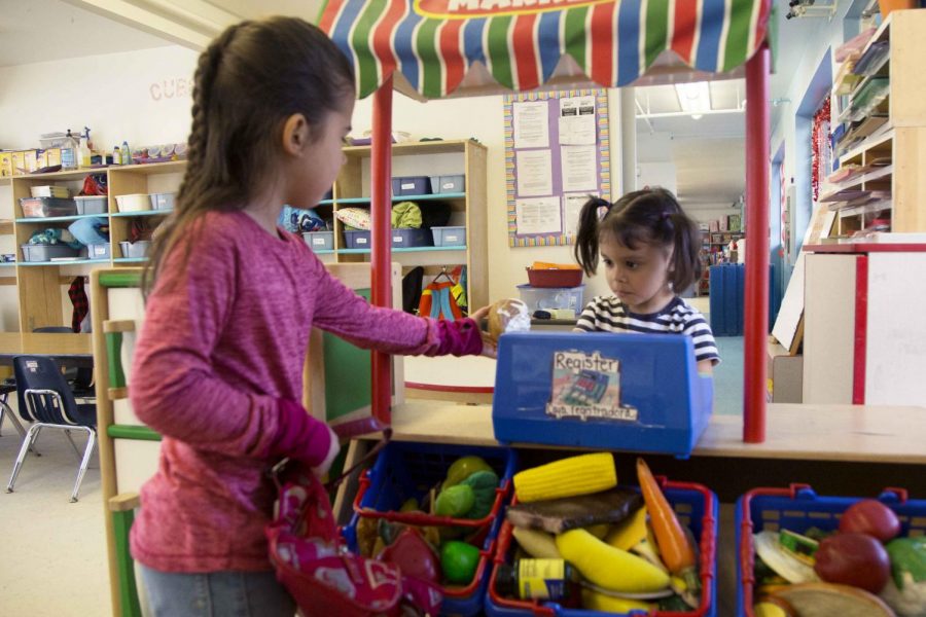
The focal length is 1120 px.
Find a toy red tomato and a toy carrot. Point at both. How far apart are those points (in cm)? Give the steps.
Toy red tomato: pixel (853, 561), depth ≈ 139.6 cm
Toy carrot: pixel (666, 525), depth ≈ 150.0 cm
Difference in the image plane ≈ 21.6 cm
Depth difference = 150.0 - 139.6 = 10.4 cm
Total distance = √(difference in the image plane² + depth difference²) = √(21.6² + 10.4²) = 24.0 cm
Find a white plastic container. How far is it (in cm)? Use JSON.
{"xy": [551, 297], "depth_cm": 457.1}
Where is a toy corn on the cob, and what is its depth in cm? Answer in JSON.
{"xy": [567, 477], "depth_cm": 156.4}
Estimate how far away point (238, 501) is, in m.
1.349
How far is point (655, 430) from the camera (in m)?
1.533
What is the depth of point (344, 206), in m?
5.287
